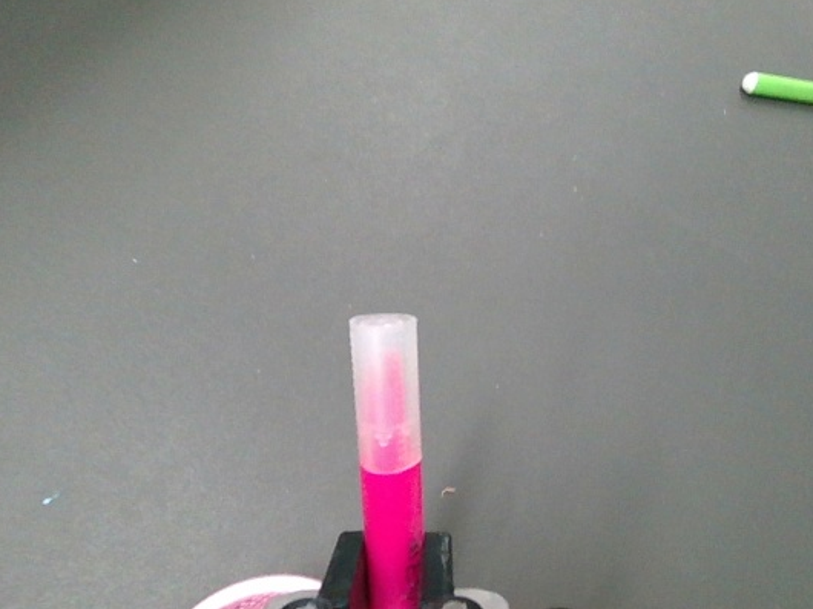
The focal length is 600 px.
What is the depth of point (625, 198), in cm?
43.8
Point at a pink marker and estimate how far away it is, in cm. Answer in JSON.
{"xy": [384, 339], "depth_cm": 13.1}
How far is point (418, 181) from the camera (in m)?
0.40
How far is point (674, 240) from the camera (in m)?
0.43
